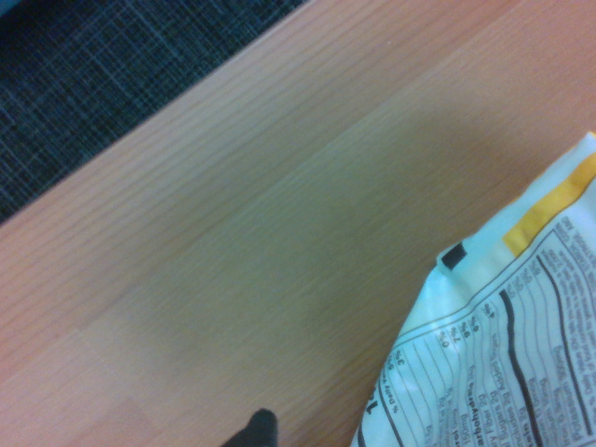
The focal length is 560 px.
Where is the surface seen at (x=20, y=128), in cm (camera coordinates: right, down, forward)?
(-28.5, -9.8, 58.5)

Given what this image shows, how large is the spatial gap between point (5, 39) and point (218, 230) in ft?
1.747

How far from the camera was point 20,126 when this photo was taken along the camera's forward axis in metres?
0.585

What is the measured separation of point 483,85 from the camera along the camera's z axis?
0.172m

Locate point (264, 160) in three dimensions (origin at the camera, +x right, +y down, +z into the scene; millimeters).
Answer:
(-10, -19, 167)

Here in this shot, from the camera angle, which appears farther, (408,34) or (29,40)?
(29,40)

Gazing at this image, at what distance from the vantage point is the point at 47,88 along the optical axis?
587mm

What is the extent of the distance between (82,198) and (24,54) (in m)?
0.501

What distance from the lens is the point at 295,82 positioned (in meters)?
0.168

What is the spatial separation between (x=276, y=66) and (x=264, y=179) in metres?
0.033

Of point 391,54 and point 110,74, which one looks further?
point 110,74

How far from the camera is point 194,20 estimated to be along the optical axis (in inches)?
23.54

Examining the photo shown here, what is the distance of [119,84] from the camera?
1.949 ft

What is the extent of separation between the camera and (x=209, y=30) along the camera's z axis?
1.967 ft

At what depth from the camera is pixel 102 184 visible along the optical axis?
16.4cm

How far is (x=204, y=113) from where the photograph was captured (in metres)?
0.166

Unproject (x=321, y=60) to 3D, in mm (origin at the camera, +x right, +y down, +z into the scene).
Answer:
(7, -49, 168)

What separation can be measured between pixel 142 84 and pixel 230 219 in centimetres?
47.4

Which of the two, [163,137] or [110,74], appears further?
[110,74]

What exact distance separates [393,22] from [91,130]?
48.9 cm

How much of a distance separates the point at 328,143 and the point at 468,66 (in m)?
0.048
